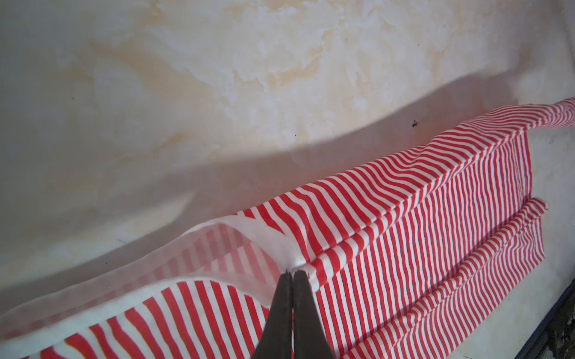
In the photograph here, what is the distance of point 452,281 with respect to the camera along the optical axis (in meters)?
0.248

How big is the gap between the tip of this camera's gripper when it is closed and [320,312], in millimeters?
122

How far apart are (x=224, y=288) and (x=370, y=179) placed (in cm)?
14.5

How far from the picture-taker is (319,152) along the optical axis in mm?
177

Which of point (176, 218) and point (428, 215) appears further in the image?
point (428, 215)

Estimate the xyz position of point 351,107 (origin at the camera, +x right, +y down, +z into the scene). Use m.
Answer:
(0.058, -0.057, 0.188)

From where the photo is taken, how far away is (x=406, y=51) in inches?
8.21

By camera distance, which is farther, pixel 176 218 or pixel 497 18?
pixel 497 18

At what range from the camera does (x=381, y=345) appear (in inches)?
8.27

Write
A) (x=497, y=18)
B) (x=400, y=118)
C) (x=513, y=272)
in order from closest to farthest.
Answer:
(x=400, y=118) < (x=497, y=18) < (x=513, y=272)

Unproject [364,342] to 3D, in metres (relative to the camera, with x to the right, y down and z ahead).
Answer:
(0.078, 0.164, 0.207)

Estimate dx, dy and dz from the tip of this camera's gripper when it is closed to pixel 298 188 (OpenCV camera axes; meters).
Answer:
(0.008, -0.039, 0.071)

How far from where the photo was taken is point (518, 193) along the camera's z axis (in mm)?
291

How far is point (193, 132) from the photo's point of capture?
140mm

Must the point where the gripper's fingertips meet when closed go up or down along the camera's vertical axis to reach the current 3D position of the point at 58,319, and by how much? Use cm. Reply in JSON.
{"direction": "down", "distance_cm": 2.7}

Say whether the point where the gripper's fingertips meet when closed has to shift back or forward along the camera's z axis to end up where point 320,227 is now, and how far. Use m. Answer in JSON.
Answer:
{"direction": "forward", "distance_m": 0.054}

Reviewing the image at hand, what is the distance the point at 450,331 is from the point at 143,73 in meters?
0.399

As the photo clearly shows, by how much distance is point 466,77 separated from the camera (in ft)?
0.808

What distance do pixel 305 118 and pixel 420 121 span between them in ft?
0.462

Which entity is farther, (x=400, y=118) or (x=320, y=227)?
(x=400, y=118)

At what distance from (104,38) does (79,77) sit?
2.6cm

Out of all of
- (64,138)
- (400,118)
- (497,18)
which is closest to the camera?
(64,138)

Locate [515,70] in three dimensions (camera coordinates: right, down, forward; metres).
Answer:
(0.324, -0.137, 0.287)

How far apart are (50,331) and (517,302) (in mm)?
556

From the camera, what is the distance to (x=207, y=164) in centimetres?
14.5

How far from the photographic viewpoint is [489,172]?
0.863ft

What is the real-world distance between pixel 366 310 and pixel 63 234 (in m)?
0.252
